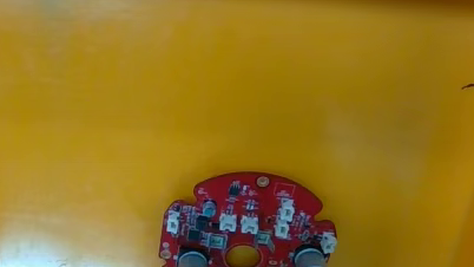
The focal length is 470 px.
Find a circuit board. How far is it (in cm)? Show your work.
Location: (277, 220)
Opposite edges: (161, 229), (334, 248)
Size in pixels = √((334 − 161)² + (248 − 229)²) = 174 px
Physical size ≈ 9.1 cm
Distance from the camera = focal length × physical size ÷ size in pixels = 470 × 9.1 ÷ 174 = 24.6 cm
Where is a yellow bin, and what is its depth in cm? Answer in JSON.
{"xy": [83, 24], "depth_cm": 21.5}
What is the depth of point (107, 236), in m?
0.257
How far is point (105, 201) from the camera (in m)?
0.249
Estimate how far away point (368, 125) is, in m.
0.230
